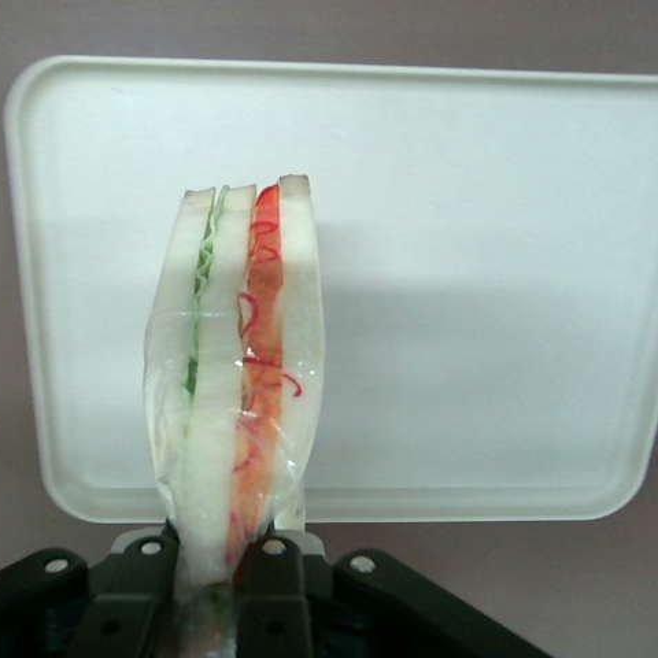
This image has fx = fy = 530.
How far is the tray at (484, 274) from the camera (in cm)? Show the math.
Physical size ≈ 27.0 cm
Edges: (353, 66), (353, 521)
Size in the image = 521 - 66 = 455 px
Distance from the camera = focal length · physical size / size in the image = 530 · 27.0 / 455 = 31.5 cm
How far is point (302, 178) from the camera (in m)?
0.196
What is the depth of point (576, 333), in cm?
31.9
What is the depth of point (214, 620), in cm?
11.3
